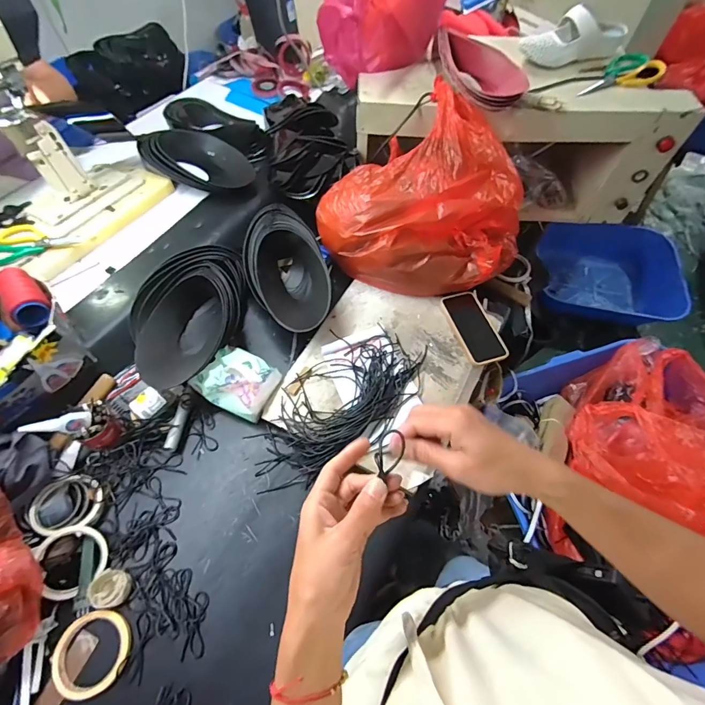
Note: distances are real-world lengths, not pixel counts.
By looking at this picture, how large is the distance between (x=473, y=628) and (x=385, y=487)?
14.4 centimetres

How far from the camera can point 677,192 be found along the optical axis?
2.10 meters

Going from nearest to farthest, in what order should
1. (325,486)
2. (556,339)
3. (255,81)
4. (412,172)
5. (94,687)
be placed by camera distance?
(325,486) < (94,687) < (412,172) < (255,81) < (556,339)

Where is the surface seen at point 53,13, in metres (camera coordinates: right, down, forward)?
(-1.350, -1.533, 1.749)

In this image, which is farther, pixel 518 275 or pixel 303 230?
pixel 518 275

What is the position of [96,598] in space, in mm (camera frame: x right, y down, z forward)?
(-355, 340, 536)

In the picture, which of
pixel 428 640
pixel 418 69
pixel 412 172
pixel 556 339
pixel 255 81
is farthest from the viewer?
pixel 556 339

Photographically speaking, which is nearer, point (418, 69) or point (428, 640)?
point (428, 640)

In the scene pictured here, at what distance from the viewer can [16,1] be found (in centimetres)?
61.2

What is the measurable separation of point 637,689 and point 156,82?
64.36 inches

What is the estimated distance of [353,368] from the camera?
28.16 inches

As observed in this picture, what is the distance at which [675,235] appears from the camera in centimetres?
199.9

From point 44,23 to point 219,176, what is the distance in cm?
174.4

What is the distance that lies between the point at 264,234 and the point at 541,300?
122.0 centimetres

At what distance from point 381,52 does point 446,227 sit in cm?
40.1

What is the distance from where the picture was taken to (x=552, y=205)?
98.5 cm

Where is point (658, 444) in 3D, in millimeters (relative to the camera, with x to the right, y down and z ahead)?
(566, 171, 716)

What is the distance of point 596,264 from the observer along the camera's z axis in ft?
5.95

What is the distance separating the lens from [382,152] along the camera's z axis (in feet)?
2.67

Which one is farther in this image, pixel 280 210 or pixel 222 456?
pixel 280 210

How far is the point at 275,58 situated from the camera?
1181 millimetres

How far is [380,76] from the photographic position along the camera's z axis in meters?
0.79

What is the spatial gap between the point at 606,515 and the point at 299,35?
1.41m
